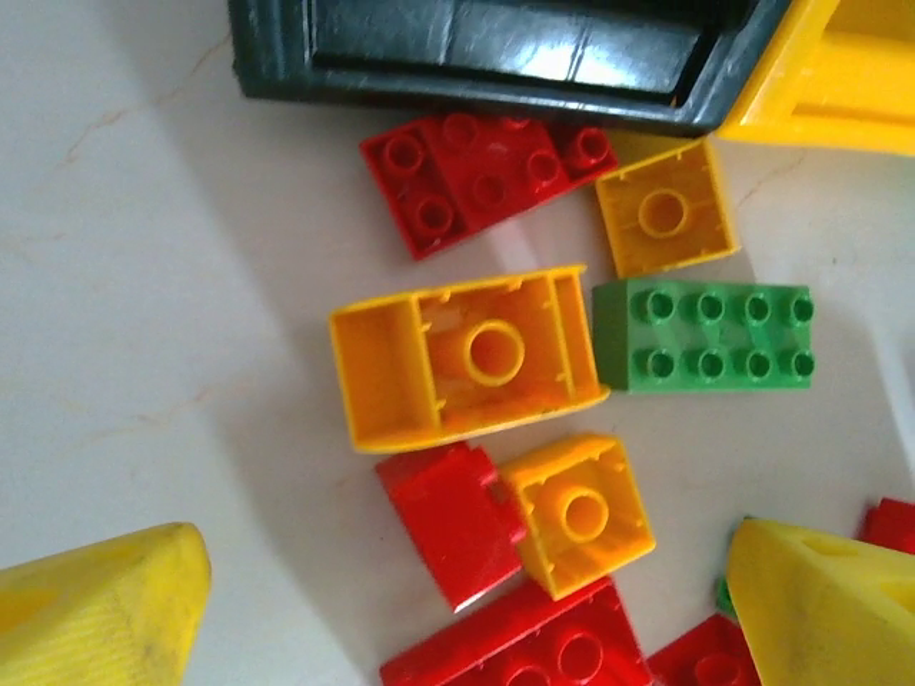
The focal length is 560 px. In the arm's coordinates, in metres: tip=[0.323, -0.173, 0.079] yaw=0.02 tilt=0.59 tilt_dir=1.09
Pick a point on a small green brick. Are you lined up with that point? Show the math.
Small green brick: pixel (668, 336)
Where the gripper would land: (424, 509)
Gap right in the picture ≈ 0.072 m
Gap up in the picture ≈ 0.039 m
Picture right, in the arm's axes = (cos(yaw), sin(yaw)) = (cos(0.02), sin(0.02)) = (1.000, 0.020)
Picture up, in the arm's axes = (-sin(yaw), cos(yaw)) = (-0.020, 1.000)
Move = gap right × picture right + gap up × picture up = 0.072 × (1.000, 0.020) + 0.039 × (-0.020, 1.000) = (0.071, 0.040) m
Goal = tip + move = (0.323, -0.173) + (0.071, 0.040) = (0.394, -0.133) m
Distance to move = √(0.071² + 0.040²) = 0.081 m
Lined up (within 0.02 m)? 0.081 ≥ 0.02, so no
